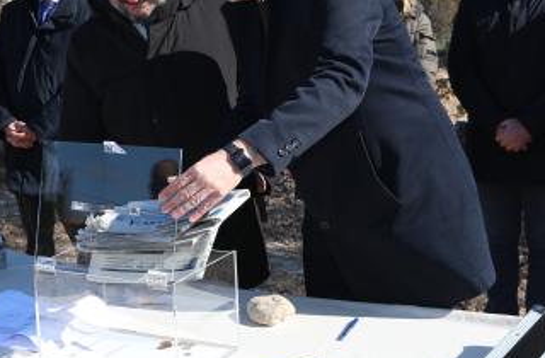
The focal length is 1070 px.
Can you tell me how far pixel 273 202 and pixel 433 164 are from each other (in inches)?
183

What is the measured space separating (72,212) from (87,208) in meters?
0.06

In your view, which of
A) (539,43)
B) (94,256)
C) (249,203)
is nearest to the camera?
(94,256)

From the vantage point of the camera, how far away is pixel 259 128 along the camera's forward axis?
218 cm

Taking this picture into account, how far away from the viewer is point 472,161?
4176mm

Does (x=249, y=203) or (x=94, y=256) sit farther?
(x=249, y=203)

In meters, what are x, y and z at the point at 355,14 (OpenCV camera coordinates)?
(0.18, -0.36, 2.34)

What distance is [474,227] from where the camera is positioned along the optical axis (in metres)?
2.57

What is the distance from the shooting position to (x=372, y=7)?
94.3 inches

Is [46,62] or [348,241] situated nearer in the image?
[348,241]

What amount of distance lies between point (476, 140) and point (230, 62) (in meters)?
1.32

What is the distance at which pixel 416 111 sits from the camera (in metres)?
2.47

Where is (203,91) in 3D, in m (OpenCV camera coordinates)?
(-0.20, -0.26, 3.14)

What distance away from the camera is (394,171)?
2445 mm

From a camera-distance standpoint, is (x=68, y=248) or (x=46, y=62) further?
(x=46, y=62)

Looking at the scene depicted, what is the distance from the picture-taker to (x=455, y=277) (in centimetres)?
255

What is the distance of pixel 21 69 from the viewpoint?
4.33 meters

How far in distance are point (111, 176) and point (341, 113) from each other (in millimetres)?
540

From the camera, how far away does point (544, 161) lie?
4.08 metres

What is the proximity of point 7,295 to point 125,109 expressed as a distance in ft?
2.37

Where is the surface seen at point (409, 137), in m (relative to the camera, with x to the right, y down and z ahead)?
(0.31, -0.10, 2.45)

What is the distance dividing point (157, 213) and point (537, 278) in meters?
2.30

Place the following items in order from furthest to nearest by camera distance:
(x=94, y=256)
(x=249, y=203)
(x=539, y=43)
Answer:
(x=539, y=43)
(x=249, y=203)
(x=94, y=256)
